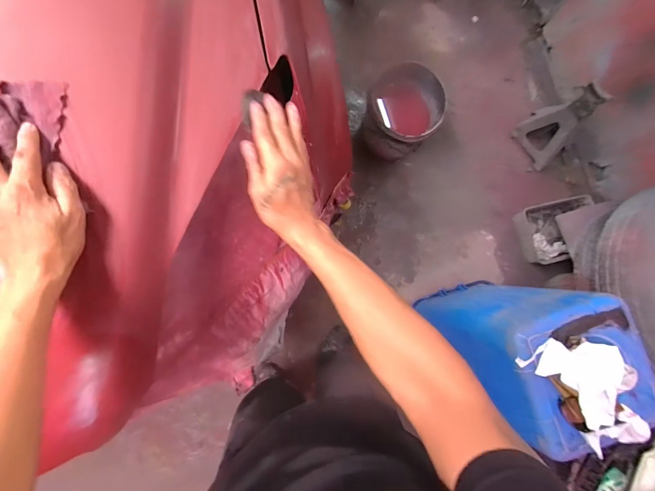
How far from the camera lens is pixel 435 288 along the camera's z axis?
1.384 metres

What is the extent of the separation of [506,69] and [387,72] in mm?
764

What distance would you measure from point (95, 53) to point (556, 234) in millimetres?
1633

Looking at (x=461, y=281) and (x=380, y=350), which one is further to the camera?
(x=461, y=281)

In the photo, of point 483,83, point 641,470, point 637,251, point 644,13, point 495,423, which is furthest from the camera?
point 483,83

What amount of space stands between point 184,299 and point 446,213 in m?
1.223

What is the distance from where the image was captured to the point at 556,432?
76.7cm

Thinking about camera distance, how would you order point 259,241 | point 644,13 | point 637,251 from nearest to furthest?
point 259,241 → point 637,251 → point 644,13

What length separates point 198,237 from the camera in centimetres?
55.7

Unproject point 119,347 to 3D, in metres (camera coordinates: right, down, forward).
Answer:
(-0.279, 0.137, 0.432)

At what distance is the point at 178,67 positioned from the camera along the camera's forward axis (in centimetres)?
42.8

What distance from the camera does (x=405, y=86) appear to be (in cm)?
131.8

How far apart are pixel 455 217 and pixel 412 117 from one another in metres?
0.481

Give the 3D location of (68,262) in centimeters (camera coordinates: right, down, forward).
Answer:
(-28.2, 1.8, 35.0)

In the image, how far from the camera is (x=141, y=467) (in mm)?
1218

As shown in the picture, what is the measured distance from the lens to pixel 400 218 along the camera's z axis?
1475 millimetres

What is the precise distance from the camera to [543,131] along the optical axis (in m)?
1.466

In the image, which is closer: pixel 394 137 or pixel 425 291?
pixel 394 137

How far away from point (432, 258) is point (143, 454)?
4.522 feet

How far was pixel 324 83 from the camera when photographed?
603mm

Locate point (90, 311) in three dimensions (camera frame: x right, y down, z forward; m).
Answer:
(-0.293, 0.081, 0.397)

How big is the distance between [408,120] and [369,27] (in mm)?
506

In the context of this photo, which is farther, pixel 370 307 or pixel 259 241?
pixel 259 241
